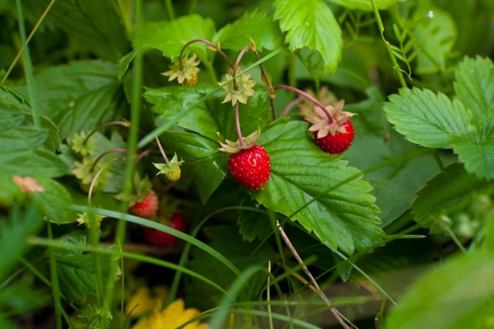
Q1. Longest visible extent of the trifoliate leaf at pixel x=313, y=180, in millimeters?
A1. 46 millimeters

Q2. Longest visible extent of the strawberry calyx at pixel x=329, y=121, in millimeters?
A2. 15 millimeters

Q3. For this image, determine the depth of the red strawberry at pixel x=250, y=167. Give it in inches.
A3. 8.2 inches

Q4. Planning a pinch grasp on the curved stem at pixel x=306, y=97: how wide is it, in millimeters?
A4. 1 millimeter

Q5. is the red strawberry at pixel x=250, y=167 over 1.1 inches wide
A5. nope

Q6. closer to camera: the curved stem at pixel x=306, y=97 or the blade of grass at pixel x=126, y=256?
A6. the blade of grass

